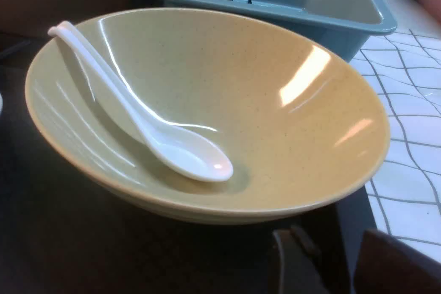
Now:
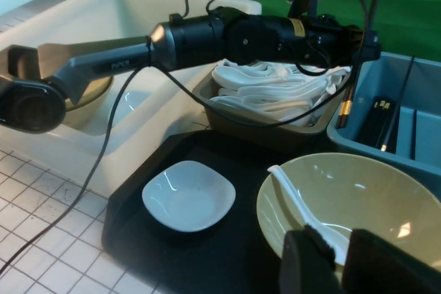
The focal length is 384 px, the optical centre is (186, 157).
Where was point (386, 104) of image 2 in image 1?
out of view
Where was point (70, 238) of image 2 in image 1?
out of view
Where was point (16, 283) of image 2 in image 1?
out of view
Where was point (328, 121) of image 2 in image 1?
out of view
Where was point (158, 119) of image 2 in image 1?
out of view
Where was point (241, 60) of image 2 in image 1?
moved
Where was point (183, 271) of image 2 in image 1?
out of view
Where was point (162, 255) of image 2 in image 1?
out of view
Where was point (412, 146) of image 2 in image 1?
hidden
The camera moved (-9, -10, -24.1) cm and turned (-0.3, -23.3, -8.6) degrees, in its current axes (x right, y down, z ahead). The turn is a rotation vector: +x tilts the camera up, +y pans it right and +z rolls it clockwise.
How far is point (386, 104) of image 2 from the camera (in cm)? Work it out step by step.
Match in image 1: out of view, so can't triangulate
Estimated depth ≈ 68.5 cm
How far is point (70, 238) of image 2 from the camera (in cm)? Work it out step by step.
Match in image 1: out of view, so can't triangulate
Estimated depth ≈ 53.7 cm
